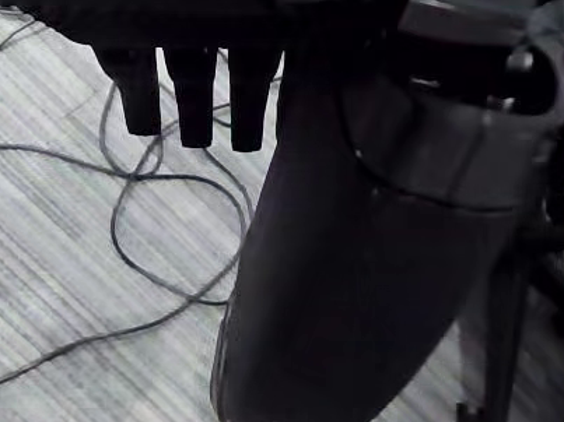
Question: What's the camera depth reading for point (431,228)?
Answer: 7.0 centimeters

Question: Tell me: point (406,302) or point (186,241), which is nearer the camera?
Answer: point (406,302)

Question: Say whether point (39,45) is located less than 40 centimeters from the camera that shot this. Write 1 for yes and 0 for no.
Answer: 0

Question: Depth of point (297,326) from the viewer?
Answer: 9.0 centimeters

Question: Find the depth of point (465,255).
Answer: 7.4 centimeters

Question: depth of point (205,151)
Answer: 71.8 centimeters

